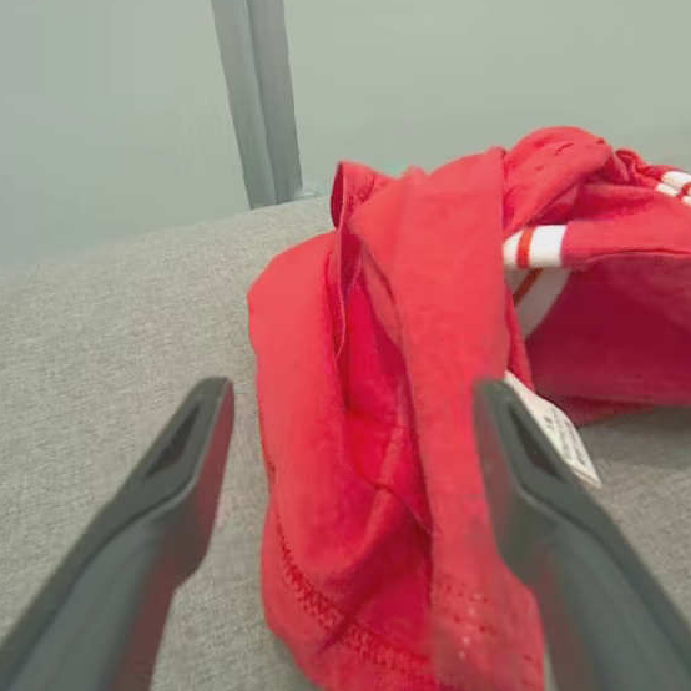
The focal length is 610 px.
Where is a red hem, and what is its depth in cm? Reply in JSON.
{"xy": [397, 610], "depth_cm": 15.6}
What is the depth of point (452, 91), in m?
0.717
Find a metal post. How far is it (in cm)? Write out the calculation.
Pixel: (253, 61)
Edges: (224, 72), (289, 65)
Size in pixels = sqrt((289 - 224)**2 + (72 - 65)**2) = 65 px
Real size ~ 6.9 cm
Depth = focal length * real size / size in pixels = 610 * 6.9 / 65 = 64.8 cm
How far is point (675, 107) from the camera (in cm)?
82.7
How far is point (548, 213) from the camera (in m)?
0.187
